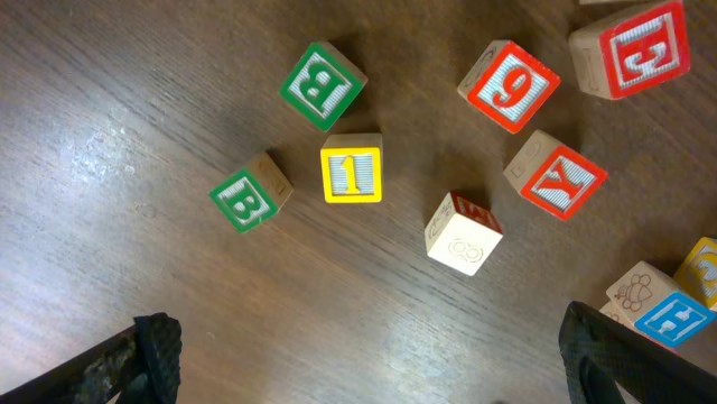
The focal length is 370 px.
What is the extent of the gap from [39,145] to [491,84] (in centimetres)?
27.8

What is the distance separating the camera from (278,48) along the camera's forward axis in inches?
7.72

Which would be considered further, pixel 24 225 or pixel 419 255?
pixel 24 225

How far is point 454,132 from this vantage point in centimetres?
20.4

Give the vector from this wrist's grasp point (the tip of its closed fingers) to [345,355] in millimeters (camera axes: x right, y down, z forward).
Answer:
(-10, 84, 186)

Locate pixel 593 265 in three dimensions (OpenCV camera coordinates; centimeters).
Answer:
(14.8, 3.9, 22.8)

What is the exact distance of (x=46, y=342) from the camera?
31.3 cm

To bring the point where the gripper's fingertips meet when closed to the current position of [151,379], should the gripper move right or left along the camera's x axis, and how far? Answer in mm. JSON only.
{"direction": "left", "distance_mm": 45}

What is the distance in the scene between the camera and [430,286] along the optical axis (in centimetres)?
24.7

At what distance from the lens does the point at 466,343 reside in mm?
264

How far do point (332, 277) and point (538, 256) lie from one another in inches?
5.33

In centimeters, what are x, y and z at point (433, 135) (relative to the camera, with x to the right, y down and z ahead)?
(4.2, -3.8, 20.6)

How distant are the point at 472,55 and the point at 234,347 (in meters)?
0.269

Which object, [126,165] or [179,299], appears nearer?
[126,165]

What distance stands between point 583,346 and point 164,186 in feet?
0.792

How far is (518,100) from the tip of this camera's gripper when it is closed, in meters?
0.129

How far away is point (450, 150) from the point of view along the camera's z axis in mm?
208

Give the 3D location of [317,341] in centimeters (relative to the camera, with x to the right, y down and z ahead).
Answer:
(-3.2, 10.6, 27.8)

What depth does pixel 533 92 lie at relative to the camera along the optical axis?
0.163 metres

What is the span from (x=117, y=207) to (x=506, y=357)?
29.6cm

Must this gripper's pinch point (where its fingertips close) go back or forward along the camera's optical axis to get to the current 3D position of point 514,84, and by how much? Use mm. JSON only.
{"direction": "forward", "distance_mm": 67}

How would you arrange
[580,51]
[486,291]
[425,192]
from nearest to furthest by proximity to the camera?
[580,51]
[425,192]
[486,291]

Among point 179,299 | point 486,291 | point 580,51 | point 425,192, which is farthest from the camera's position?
point 179,299

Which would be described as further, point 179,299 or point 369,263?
point 179,299

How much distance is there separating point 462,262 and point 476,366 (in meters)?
0.119

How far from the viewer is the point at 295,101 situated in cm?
17.6

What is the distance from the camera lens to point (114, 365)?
7.0 centimetres
